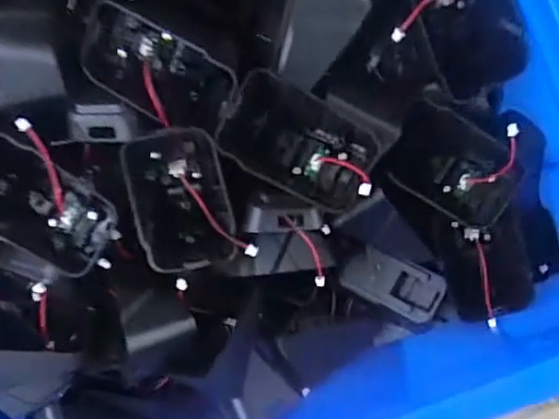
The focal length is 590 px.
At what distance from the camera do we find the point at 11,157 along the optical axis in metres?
0.284

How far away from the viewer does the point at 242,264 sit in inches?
11.96

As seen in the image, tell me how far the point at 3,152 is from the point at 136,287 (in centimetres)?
9.2

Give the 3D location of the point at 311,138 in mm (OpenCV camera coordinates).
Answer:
(16, -34, 293)

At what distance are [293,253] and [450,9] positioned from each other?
145 mm

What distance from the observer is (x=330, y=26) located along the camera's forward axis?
0.286 m

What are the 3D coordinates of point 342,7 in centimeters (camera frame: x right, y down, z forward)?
(2.9, -9.4, 28.4)

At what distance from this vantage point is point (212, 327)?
0.330m

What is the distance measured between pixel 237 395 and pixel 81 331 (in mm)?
95

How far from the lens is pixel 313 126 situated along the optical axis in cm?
29.5

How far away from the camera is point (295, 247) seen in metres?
0.315

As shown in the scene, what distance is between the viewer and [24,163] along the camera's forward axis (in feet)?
0.938

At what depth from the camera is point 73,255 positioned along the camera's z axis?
0.978ft

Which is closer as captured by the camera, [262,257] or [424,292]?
[262,257]

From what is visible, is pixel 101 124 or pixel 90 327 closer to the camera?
pixel 101 124

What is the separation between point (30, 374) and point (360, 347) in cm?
19.9

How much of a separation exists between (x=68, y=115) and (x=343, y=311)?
0.659ft

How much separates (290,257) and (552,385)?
142 millimetres

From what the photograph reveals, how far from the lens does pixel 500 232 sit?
35.4 cm

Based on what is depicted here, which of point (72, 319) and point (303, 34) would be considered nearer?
point (303, 34)

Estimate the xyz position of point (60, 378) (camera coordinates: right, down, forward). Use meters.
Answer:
(-0.125, 0.097, 0.329)
